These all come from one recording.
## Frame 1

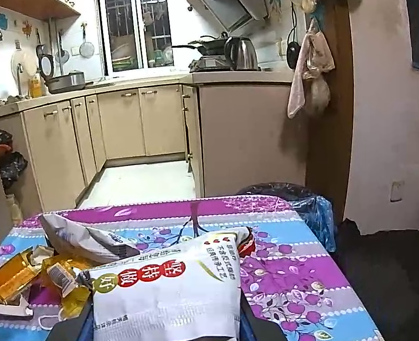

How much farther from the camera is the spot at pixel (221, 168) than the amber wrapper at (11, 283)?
Around 1061 millimetres

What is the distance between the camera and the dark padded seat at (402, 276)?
Around 793 millimetres

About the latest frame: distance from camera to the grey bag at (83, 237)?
Around 335 millimetres

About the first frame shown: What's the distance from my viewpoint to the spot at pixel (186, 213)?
Around 565 millimetres

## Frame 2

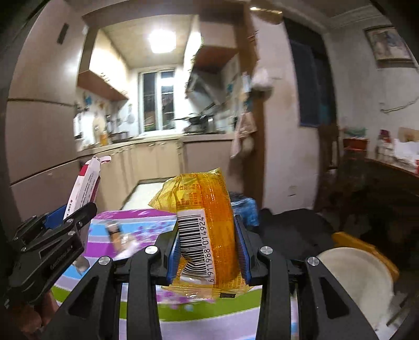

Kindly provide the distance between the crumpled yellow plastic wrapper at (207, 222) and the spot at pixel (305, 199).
Around 1600 millimetres

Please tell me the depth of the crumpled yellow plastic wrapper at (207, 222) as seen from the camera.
Around 97 millimetres

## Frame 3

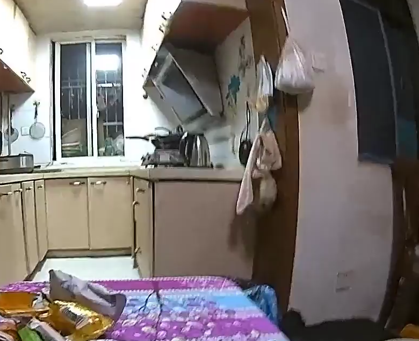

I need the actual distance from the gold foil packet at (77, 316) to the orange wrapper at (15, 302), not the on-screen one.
Around 118 millimetres

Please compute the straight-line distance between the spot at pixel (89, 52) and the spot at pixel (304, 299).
Around 3203 millimetres

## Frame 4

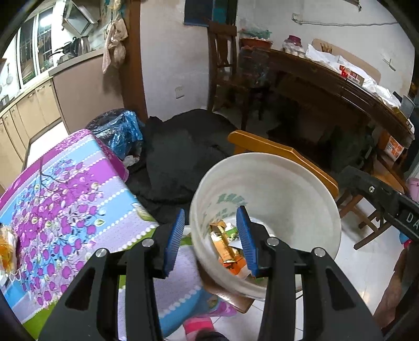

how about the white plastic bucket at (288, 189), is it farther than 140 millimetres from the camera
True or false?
True

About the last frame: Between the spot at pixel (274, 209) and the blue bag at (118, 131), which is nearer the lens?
The spot at pixel (274, 209)

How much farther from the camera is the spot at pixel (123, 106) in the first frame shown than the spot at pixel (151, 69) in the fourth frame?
1856 millimetres

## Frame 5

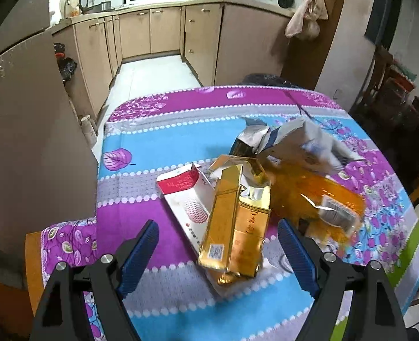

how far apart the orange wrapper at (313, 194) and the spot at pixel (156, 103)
Around 285 millimetres

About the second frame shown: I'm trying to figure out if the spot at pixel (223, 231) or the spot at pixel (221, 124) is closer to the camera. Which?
The spot at pixel (223, 231)

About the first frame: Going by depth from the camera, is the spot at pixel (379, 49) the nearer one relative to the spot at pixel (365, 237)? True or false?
True

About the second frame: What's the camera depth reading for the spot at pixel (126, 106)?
Around 2678 millimetres

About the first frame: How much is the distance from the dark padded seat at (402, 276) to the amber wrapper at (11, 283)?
Around 1059 millimetres

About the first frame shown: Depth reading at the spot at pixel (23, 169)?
Around 1206 millimetres

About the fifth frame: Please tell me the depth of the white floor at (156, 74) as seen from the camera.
Around 1598 millimetres

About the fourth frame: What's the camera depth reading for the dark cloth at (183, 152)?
Around 824 millimetres

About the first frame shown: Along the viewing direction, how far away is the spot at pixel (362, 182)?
Around 1144 millimetres

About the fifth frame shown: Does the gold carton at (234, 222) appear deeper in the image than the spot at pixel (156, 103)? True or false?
False

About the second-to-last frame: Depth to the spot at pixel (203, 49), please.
Around 1044 millimetres

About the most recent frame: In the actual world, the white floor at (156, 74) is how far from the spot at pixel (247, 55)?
Around 1054 millimetres

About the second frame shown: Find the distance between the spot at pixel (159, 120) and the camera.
Around 3059 millimetres

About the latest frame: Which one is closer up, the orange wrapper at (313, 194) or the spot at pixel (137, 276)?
The spot at pixel (137, 276)

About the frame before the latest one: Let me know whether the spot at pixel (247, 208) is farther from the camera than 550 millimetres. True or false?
False

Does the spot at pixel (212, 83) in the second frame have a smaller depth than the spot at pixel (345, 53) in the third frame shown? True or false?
False

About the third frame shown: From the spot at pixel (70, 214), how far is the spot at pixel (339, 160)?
Around 2337 millimetres

